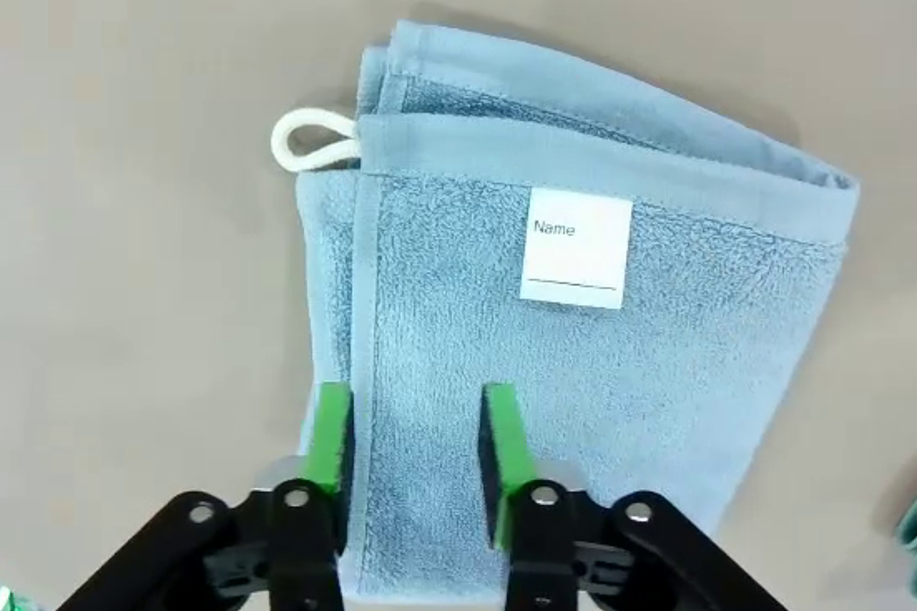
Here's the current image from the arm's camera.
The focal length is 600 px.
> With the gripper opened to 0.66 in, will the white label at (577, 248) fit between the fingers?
No.
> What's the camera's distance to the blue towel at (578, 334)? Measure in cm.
18.4 cm or so.
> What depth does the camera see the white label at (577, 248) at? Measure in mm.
It's 181 mm away.
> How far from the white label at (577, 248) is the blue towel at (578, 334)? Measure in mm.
Roughly 28 mm in a straight line.
